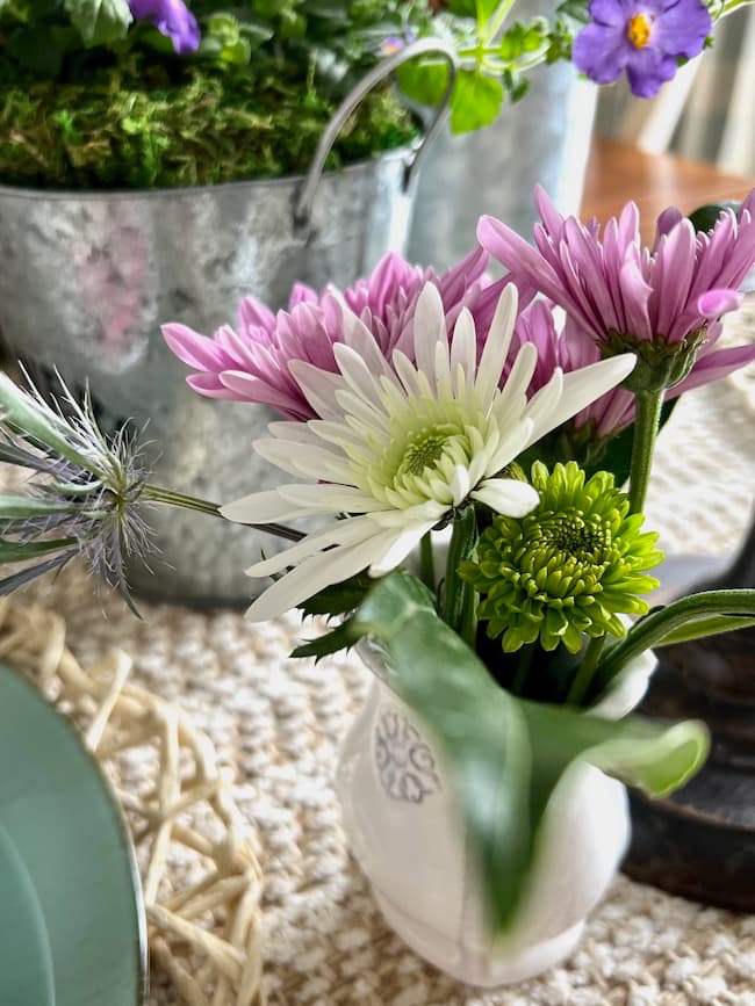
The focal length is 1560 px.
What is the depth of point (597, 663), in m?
0.358
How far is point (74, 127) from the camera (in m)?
0.493
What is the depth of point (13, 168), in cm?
50.9
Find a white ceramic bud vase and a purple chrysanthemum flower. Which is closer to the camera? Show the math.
White ceramic bud vase: at (441, 855), depth ~ 40.3 cm
Purple chrysanthemum flower: at (316, 331), depth ~ 34.2 cm
Depths: 34.2 < 40.3
Closer to the camera: purple chrysanthemum flower
